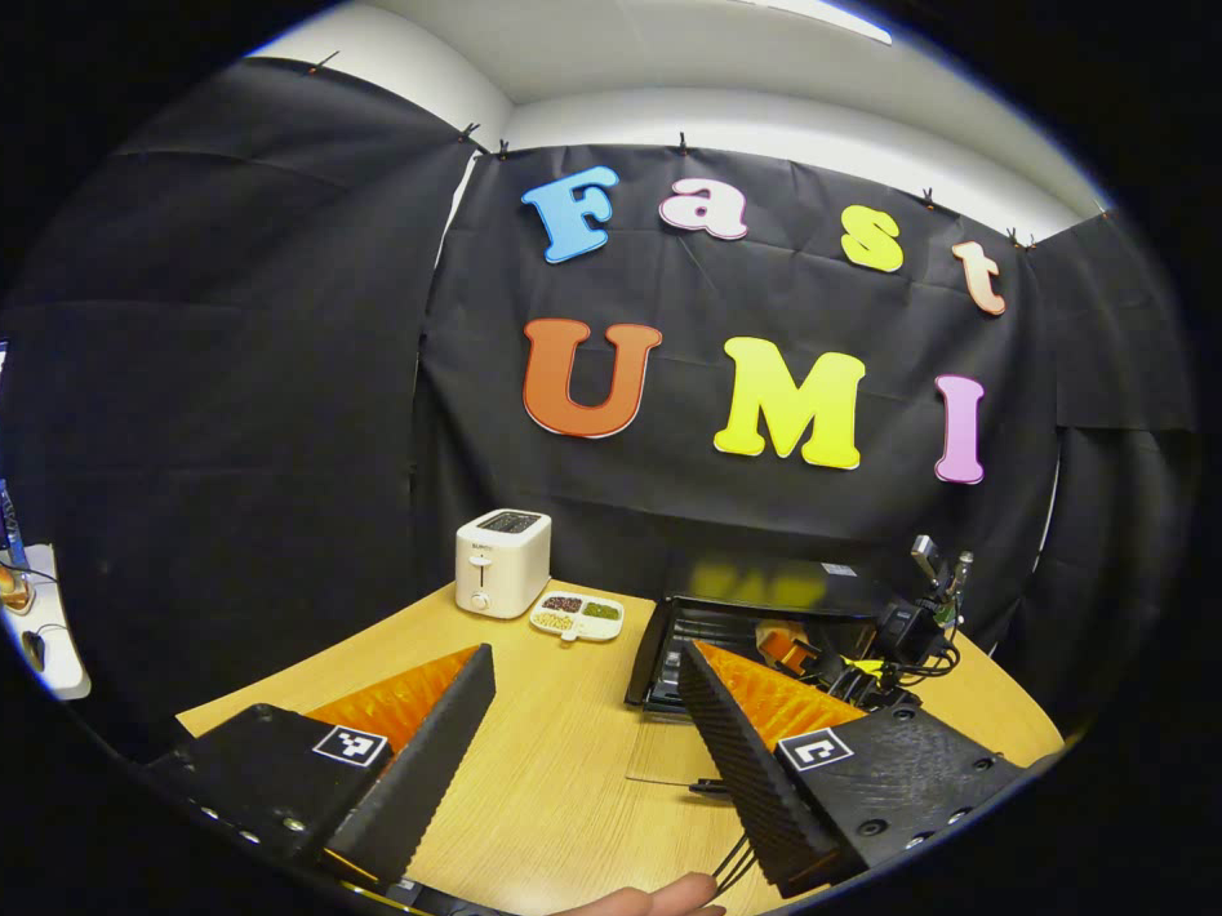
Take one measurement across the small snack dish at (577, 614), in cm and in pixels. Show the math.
Real size ≈ 14.4 cm
Edge pixels: (529, 613), (622, 621)
Size in the image = √((622 − 529)² + (621 − 613)²) = 93 px
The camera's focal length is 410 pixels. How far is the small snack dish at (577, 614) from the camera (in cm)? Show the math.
Depth = focal length × real size / size in the image = 410 × 14.4 / 93 = 63.5 cm
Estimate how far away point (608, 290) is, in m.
0.80
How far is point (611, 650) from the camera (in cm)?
53.4
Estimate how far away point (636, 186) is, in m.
0.76
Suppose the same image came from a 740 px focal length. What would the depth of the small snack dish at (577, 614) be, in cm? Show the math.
Depth = focal length × real size / size in the image = 740 × 14.4 / 93 = 114.6 cm
